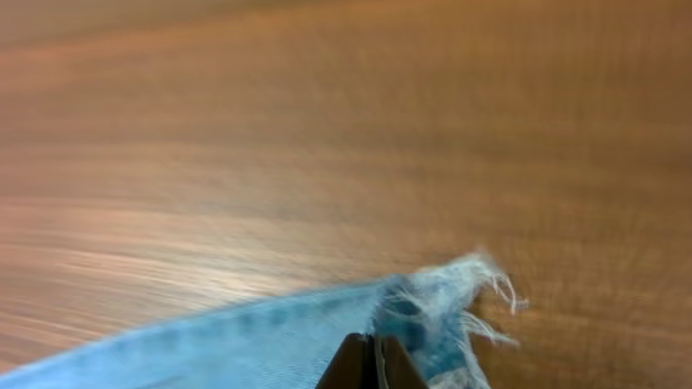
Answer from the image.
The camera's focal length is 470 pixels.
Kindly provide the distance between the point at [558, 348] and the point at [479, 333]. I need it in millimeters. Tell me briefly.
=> The point at [558, 348] and the point at [479, 333] sit about 28 millimeters from each other.
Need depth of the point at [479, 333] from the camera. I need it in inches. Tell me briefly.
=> The camera sees the point at [479, 333] at a depth of 6.8 inches.
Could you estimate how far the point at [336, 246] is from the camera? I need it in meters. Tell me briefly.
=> In this image, the depth of the point at [336, 246] is roughly 0.209 meters.
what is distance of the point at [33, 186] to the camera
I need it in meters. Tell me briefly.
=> The depth of the point at [33, 186] is 0.315 meters.
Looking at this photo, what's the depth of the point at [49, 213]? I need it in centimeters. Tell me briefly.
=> From where the picture was taken, the point at [49, 213] is about 29.8 centimeters away.
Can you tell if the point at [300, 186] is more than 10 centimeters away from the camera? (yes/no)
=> yes
